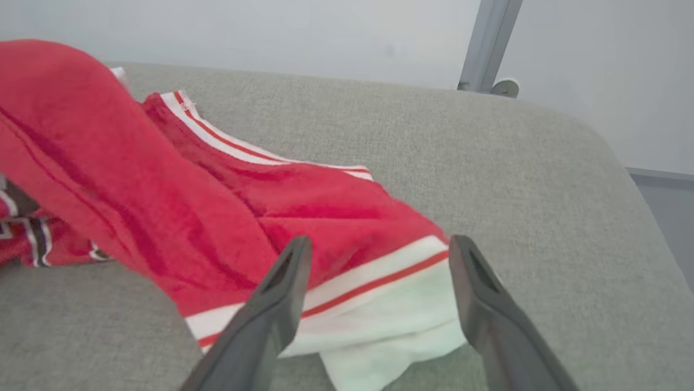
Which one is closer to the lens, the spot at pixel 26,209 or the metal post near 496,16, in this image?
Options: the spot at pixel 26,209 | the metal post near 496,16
the spot at pixel 26,209
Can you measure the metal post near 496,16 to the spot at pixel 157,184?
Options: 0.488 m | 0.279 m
0.488 m
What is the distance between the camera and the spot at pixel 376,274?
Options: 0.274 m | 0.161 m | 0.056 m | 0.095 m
0.161 m
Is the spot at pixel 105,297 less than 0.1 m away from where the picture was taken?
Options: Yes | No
No
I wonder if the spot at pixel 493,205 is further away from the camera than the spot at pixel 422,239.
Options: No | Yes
Yes
